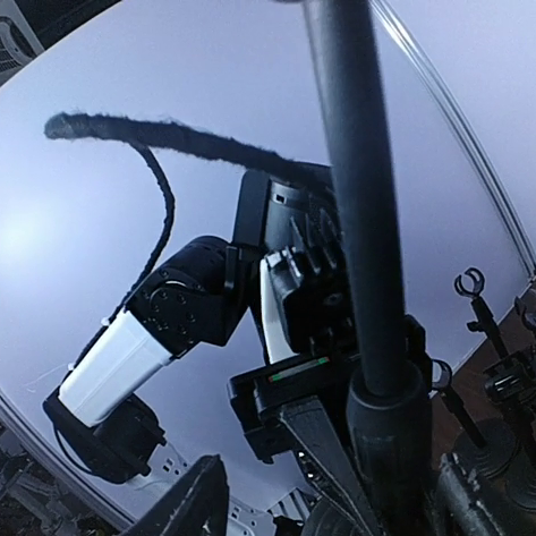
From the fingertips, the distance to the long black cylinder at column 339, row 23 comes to 10 centimetres.
